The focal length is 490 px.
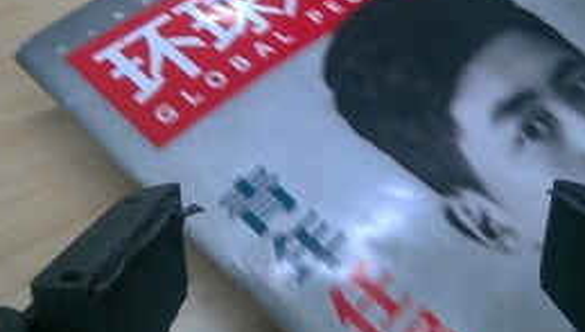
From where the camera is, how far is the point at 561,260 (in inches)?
3.45

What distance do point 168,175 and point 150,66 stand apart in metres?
0.042

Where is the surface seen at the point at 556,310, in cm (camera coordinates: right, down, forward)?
(7.3, 4.0, 13.0)

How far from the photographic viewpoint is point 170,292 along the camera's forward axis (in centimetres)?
8.8

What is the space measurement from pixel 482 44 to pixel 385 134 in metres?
0.067

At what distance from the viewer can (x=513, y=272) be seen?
13.6 cm

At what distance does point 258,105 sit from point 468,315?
3.50 inches

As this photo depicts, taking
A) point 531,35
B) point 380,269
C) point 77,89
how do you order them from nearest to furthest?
point 380,269 < point 77,89 < point 531,35

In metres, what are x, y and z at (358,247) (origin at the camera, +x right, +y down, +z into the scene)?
(0.018, 0.023, 0.135)

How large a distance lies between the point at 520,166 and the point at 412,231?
0.163 feet

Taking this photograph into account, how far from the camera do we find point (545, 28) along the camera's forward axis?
0.203 m

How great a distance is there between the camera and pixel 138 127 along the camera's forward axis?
5.94 inches

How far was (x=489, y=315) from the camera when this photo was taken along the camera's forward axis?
0.128m

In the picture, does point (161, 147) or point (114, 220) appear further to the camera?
point (161, 147)

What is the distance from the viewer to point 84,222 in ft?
0.535

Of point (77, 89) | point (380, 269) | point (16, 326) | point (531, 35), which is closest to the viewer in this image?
point (16, 326)

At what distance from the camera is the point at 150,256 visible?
0.080 meters

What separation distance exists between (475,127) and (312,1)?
0.256 feet

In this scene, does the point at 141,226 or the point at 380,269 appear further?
the point at 380,269

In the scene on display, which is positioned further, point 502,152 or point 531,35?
point 531,35

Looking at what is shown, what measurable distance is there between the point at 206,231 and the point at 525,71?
0.136 m

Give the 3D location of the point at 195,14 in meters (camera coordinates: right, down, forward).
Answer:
(-0.034, -0.054, 0.178)

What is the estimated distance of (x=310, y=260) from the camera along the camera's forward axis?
13.2 cm
